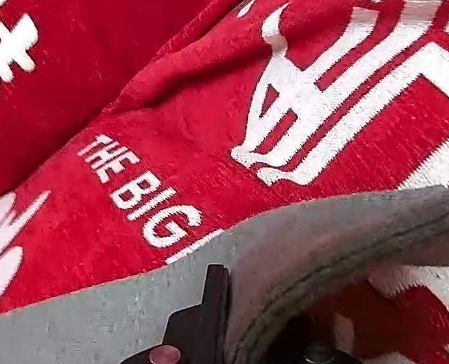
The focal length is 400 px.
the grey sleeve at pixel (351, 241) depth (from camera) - 3 inches
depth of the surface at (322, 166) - 8 inches
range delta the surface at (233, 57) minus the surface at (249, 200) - 4 inches
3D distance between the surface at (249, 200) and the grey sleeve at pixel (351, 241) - 5 inches
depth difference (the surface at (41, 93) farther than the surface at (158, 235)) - 6 inches
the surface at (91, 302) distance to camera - 7 inches
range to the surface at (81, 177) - 12 inches
